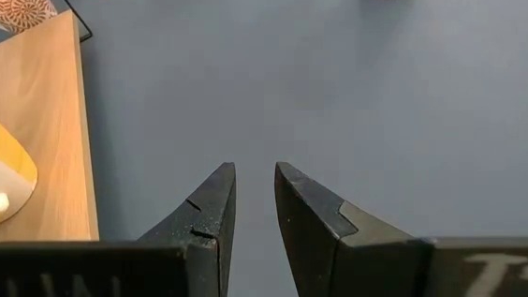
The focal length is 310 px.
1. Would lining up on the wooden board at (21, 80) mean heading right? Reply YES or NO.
NO
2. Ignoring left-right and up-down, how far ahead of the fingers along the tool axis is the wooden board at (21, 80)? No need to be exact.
0.26 m
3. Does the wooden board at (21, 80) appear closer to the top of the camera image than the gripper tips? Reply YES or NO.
YES
